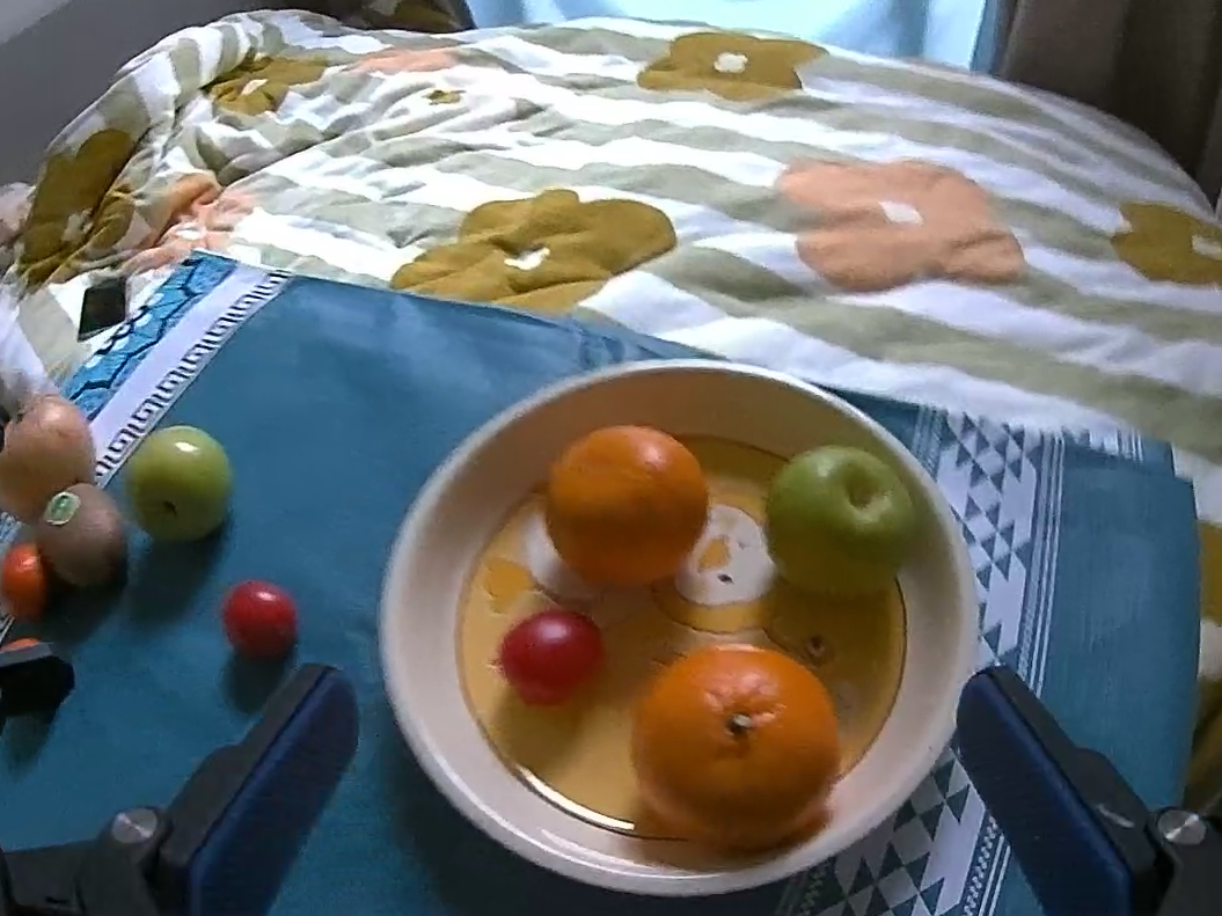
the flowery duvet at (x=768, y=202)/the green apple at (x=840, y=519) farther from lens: flowery duvet
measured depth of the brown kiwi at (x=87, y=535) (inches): 10.1
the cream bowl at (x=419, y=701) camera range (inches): 8.3
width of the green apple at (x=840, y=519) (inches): 2.1
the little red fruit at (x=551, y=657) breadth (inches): 1.3
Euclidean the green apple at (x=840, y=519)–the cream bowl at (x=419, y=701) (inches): 5.7
